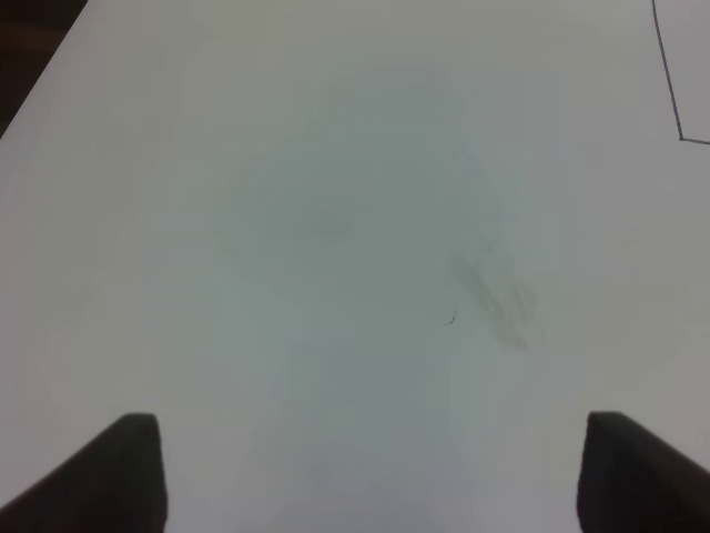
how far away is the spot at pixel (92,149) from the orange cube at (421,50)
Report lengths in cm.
I don't see the orange cube anywhere in the frame.
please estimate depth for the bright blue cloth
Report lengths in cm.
This photo doesn't show any bright blue cloth.
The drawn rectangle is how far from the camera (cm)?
Approx. 50 cm.
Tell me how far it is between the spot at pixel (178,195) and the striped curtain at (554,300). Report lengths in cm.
No striped curtain in view, so I can't say.
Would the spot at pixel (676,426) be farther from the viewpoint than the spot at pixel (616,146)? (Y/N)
N.
